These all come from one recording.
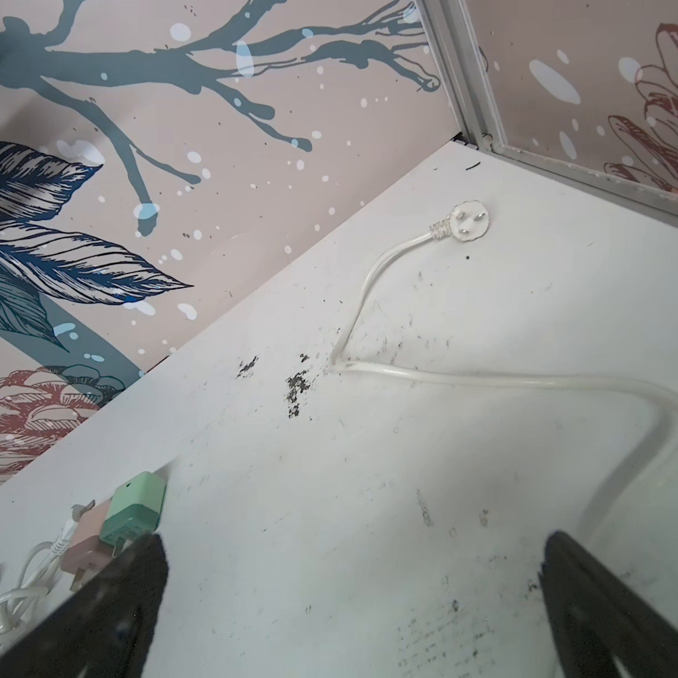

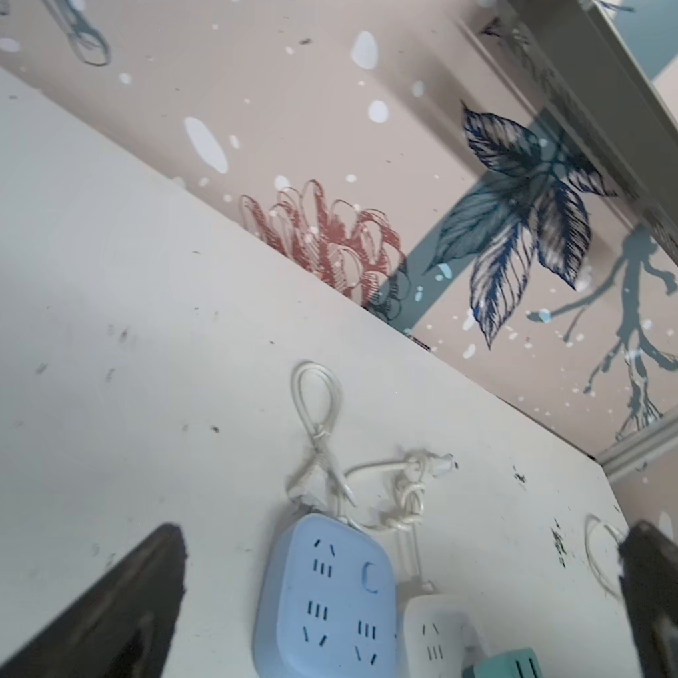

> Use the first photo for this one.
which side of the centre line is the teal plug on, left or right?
left
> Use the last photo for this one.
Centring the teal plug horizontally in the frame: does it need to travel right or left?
left
